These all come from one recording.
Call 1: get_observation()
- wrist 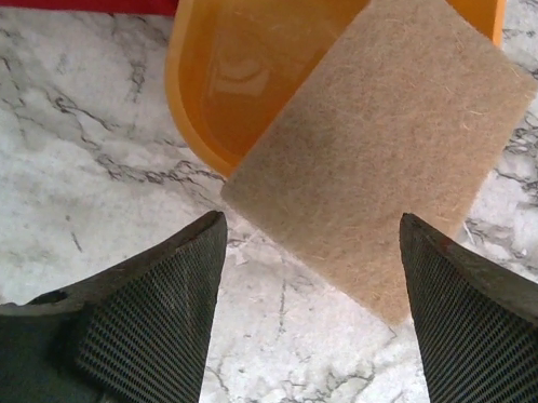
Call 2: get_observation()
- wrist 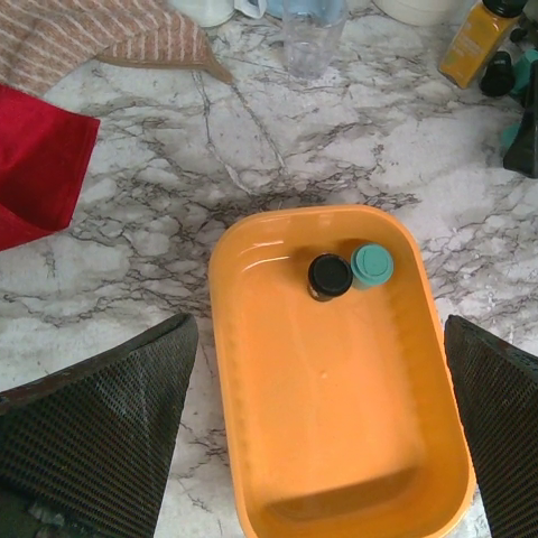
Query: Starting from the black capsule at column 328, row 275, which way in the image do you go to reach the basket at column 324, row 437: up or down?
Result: down
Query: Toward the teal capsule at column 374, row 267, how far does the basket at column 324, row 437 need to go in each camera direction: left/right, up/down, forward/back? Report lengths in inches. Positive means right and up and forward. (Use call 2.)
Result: (+1.6, +5.3, +0.4)
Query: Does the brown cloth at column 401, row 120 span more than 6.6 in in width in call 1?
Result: nope
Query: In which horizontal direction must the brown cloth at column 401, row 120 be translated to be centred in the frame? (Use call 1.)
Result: left
